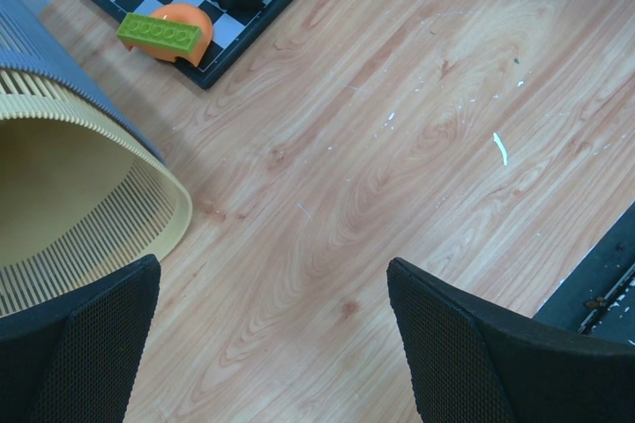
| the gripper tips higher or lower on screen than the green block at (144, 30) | lower |
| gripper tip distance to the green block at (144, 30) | 384mm |
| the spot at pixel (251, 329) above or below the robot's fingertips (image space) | below |
